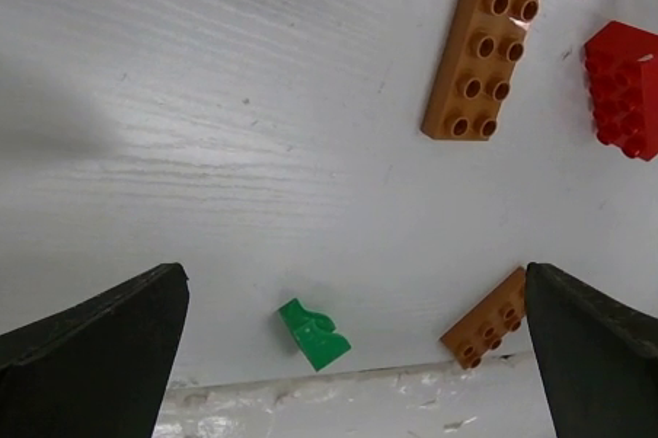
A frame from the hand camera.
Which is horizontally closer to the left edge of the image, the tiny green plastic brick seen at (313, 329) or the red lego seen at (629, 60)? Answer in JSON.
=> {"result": "the tiny green plastic brick"}
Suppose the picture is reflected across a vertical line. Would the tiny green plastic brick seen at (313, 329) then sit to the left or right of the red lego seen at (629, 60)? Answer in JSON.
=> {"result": "right"}
